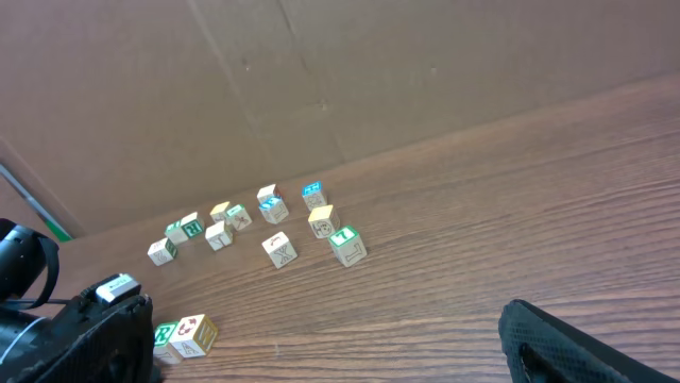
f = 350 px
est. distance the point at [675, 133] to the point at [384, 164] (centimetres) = 35.8
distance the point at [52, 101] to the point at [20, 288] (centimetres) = 53.1
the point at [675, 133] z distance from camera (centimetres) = 37.7
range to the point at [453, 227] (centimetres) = 38.3
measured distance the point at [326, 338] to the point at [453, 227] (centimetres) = 18.1
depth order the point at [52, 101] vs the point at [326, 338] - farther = point at [52, 101]
